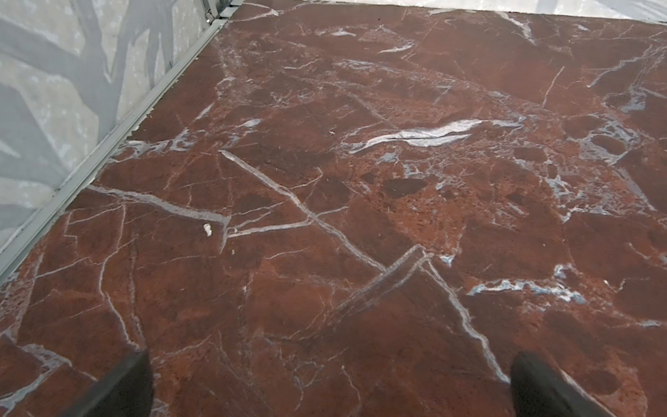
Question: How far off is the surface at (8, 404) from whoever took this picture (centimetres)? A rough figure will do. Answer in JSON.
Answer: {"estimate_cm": 17}

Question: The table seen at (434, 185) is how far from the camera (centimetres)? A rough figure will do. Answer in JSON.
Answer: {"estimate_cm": 23}

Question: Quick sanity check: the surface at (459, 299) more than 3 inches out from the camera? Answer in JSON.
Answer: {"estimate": true}

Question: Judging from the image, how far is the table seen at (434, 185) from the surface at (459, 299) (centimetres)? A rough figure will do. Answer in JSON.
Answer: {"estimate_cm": 7}

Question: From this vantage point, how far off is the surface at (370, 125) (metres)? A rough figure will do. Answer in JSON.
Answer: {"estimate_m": 0.26}

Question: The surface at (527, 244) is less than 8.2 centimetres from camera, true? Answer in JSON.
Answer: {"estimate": false}

